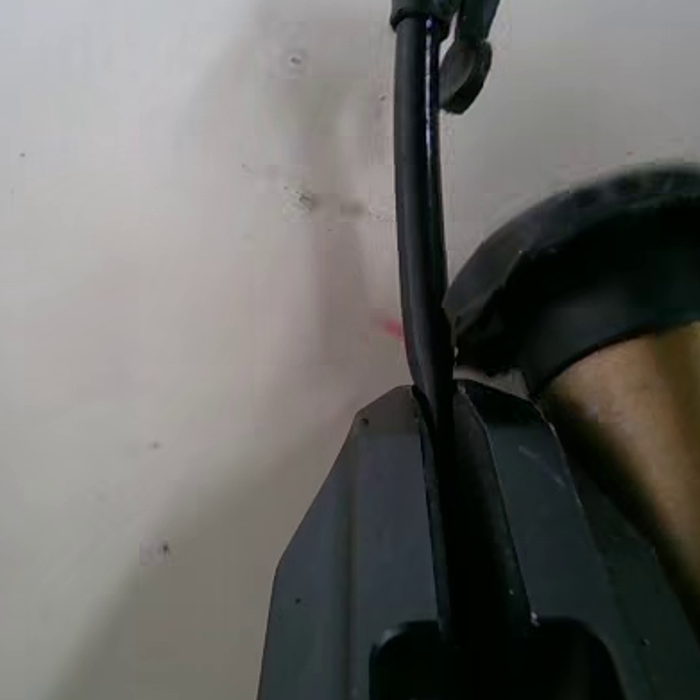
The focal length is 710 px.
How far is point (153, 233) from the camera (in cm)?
12.0
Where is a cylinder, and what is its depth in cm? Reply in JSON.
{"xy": [668, 409], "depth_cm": 8.5}
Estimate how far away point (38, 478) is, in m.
0.099
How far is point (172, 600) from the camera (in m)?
0.094
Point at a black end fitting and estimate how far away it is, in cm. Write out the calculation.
Position in the image: (632, 255)
Opposite edges: (581, 188), (631, 335)
Size in the image = √((631 − 581)² + (335 − 188)²) = 155 px
Physical size ≈ 2.1 cm
Distance = focal length × physical size / size in the image = 710 × 2.1 / 155 = 9.6 cm
